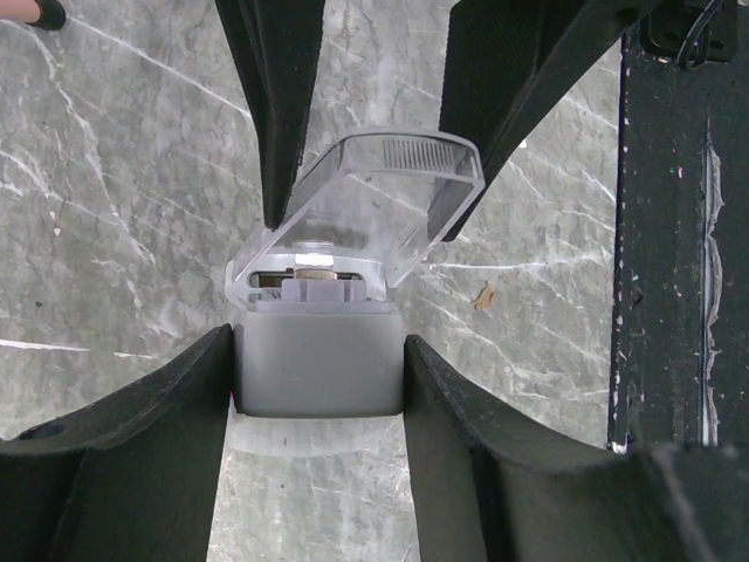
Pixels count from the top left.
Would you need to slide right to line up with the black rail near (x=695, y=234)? yep
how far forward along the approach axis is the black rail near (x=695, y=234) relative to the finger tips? 6.7 inches more.
